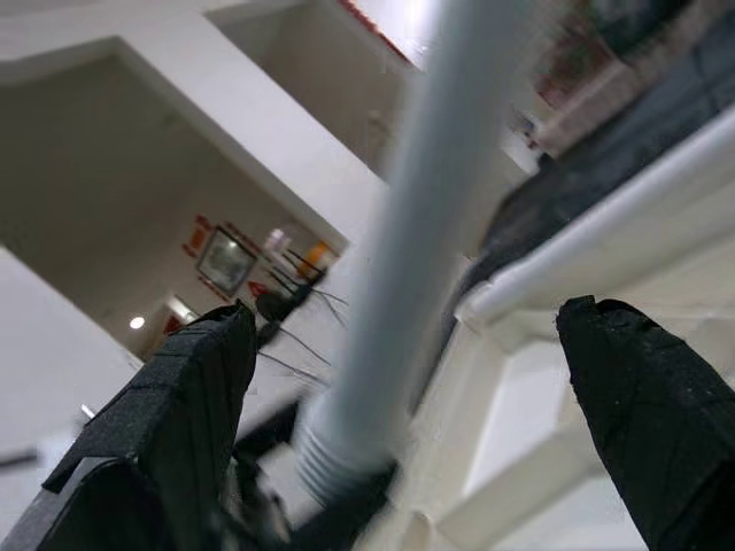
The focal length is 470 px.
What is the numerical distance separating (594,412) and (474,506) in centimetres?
21.0

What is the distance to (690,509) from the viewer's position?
2.54 inches

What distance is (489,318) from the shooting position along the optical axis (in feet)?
1.430

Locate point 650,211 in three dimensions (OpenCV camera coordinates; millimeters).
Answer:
(186, -40, 303)

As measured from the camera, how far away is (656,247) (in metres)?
0.302

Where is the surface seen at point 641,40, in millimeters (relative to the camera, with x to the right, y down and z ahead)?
(545, -461, 917)

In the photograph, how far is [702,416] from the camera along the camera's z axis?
62 mm

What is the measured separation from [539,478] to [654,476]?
7.89 inches

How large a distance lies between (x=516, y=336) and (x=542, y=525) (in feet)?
0.630

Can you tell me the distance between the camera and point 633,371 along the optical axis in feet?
0.251

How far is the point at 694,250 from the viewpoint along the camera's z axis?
28.6cm

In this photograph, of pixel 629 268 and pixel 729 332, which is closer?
pixel 729 332

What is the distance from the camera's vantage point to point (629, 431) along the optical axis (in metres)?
0.077

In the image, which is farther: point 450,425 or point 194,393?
point 450,425

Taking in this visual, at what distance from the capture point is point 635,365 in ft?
0.249

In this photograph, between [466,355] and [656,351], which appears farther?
[466,355]

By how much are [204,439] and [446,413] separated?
0.350 meters

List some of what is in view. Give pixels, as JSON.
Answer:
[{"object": "leg", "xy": [425, 230]}]
